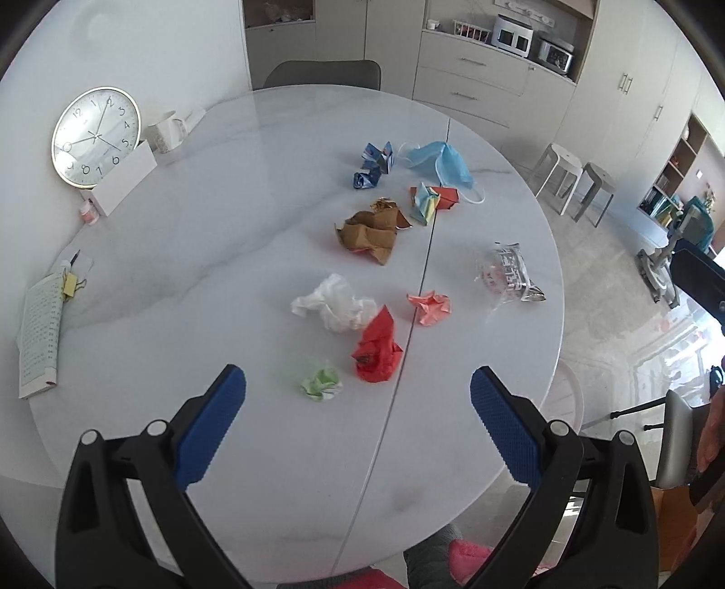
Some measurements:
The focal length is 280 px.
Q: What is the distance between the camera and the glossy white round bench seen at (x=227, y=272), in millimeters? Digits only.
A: 363
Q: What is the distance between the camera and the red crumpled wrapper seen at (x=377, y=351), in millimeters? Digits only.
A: 266
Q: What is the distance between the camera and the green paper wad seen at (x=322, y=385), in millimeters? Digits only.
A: 269
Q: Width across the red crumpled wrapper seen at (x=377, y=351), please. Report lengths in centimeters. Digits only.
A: 5.1
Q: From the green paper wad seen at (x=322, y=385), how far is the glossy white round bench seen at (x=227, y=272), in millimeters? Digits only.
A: 214
